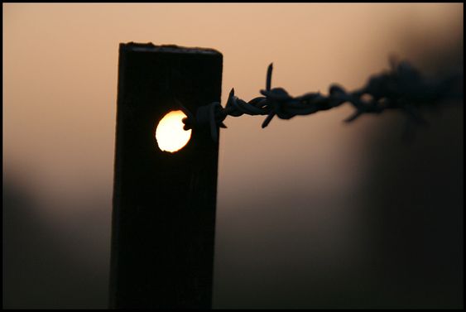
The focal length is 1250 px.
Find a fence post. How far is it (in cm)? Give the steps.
Location: (164, 181)
Opposite edges: (161, 305), (166, 47)
Apparent size = √((166 − 161)² + (305 − 47)²) = 258 px
True size ≈ 12.8 cm
Depth = focal length × true size / apparent size = 1250 × 12.8 / 258 = 62.0 cm
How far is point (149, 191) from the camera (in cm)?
61.5
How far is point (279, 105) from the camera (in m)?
0.554
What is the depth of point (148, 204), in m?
0.616
